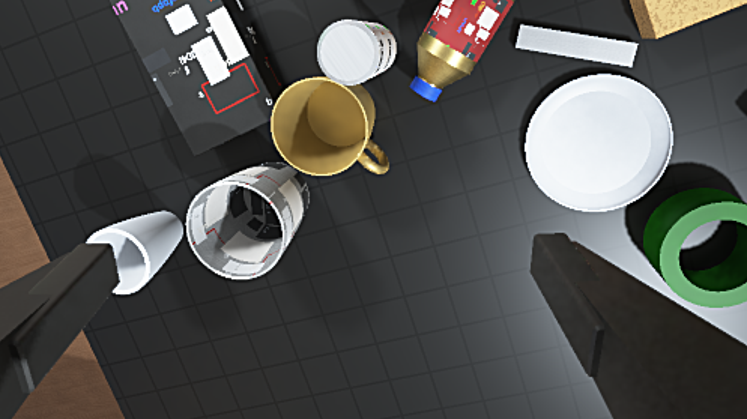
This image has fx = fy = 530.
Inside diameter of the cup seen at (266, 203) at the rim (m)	0.09
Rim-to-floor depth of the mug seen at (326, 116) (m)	0.09
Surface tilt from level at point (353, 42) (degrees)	0
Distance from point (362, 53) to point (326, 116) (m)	0.16
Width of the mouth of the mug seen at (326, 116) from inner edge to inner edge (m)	0.09
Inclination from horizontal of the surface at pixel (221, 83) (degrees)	0
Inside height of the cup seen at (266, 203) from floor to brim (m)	0.12
